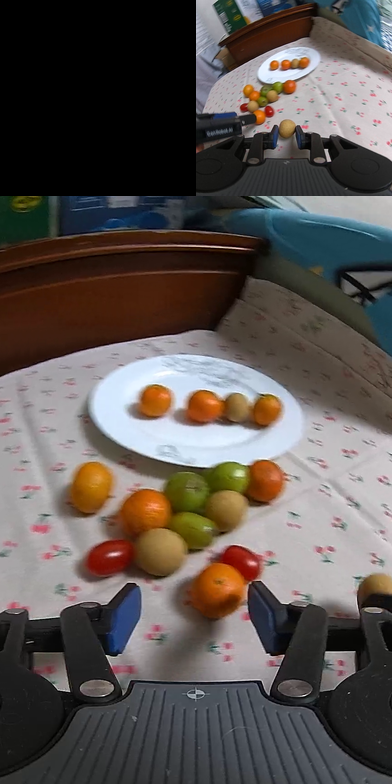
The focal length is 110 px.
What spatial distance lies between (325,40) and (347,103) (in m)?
0.300

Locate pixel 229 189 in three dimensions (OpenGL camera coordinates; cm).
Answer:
(-2.7, -3.9, -3.0)

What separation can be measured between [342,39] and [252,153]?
36.8 cm

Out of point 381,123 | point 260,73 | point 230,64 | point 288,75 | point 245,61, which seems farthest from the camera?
point 230,64

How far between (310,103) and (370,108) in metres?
0.120

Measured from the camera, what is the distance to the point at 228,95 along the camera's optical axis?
1.157 ft

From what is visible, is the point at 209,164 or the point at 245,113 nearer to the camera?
the point at 209,164

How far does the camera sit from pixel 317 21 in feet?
1.256

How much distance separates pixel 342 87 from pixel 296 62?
0.151 m

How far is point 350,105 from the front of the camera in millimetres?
191

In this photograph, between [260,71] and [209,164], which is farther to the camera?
[260,71]

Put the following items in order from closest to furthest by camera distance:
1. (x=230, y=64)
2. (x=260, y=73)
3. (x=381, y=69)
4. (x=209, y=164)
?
(x=209, y=164)
(x=381, y=69)
(x=260, y=73)
(x=230, y=64)

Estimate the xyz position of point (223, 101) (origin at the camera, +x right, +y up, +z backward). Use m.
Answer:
(-0.248, -0.009, -0.341)

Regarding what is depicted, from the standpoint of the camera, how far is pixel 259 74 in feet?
1.133

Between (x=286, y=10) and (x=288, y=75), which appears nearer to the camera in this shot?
(x=288, y=75)

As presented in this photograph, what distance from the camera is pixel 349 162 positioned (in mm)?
51

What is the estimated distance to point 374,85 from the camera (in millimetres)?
199

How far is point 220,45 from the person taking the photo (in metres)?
0.414

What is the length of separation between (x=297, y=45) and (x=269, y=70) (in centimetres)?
18.9

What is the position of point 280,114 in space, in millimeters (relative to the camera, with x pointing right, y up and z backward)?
(-27, -34, -228)

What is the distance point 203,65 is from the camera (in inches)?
20.04

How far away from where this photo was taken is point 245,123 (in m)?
0.168

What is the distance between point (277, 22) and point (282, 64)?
249 millimetres
